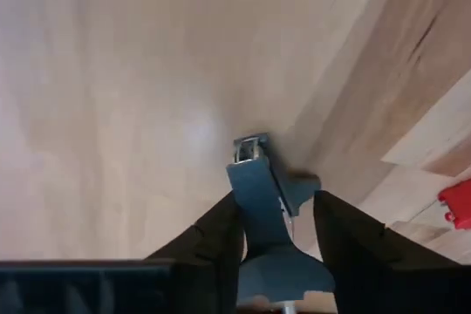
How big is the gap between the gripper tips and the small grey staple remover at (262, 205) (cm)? 2.0
